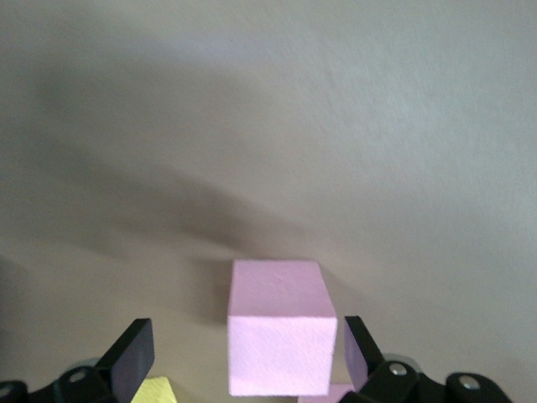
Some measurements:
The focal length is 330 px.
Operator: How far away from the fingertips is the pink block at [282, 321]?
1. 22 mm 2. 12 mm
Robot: 1. 22 mm
